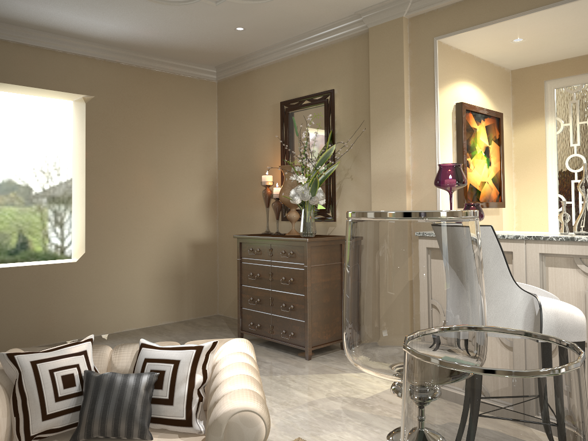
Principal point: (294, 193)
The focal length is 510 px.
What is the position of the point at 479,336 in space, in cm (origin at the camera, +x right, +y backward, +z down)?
(29, -79, 22)

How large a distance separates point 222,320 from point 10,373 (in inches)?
128

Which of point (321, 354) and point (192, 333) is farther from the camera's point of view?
point (192, 333)

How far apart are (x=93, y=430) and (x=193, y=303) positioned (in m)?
3.36

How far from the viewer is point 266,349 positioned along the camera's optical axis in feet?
11.9

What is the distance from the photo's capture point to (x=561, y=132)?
370 cm

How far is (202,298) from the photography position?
4.79 m

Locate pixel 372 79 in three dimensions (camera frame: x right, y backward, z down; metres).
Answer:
(0.54, -3.50, -0.78)

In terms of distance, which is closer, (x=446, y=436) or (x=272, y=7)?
(x=446, y=436)

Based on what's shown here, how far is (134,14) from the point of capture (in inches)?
140

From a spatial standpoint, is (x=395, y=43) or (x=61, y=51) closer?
(x=395, y=43)

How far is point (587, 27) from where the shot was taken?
3033 mm

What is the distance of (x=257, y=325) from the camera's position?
3746 mm

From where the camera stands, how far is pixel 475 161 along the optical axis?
343cm

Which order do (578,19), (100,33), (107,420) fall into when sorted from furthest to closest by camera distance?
1. (100,33)
2. (578,19)
3. (107,420)

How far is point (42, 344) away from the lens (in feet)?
12.5

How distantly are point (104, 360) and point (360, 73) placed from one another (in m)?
2.68

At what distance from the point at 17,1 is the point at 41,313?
221cm

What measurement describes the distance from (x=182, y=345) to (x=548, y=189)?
314cm

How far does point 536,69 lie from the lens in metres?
3.82

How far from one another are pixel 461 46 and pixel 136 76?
8.82ft

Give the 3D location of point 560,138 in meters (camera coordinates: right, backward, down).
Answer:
(1.94, -3.70, -0.40)

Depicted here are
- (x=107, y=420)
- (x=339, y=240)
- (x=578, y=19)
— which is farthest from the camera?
(x=339, y=240)
